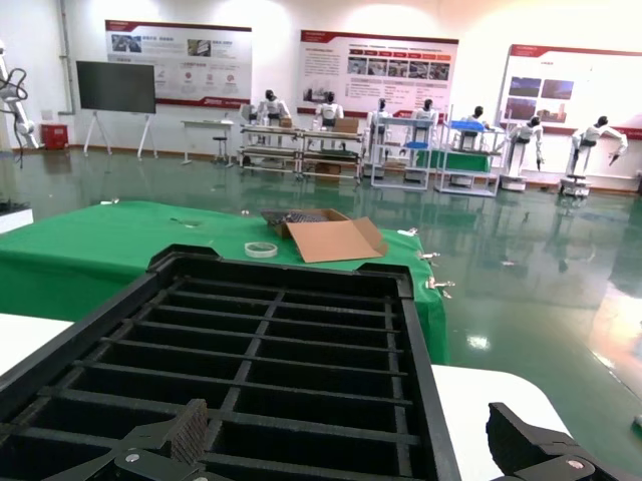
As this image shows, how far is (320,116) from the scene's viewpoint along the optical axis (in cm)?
605.3

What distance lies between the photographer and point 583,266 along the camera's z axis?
348.6 cm

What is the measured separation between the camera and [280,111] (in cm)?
601.2

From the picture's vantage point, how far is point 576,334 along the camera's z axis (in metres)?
2.367

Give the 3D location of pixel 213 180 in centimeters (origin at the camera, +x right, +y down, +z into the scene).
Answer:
(-152.0, -86.0, 543.0)

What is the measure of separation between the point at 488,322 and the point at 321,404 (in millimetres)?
2377

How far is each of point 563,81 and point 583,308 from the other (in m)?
4.493

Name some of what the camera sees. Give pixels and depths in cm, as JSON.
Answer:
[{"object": "flattened carton", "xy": [336, 239], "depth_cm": 98.9}, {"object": "green-covered table", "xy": [91, 252], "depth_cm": 85.8}]

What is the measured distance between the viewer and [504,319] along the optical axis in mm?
2504

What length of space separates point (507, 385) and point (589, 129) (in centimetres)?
633.4

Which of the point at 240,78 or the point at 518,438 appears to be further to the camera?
the point at 240,78

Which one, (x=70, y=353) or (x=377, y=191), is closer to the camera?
(x=70, y=353)

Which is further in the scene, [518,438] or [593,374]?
[593,374]

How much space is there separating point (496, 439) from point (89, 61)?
25.623 ft

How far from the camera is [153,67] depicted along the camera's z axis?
20.553ft

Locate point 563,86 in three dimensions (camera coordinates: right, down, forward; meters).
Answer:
(3.559, -2.322, 5.762)

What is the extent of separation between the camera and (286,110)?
6117mm

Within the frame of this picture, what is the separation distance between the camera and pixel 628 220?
5.020 m
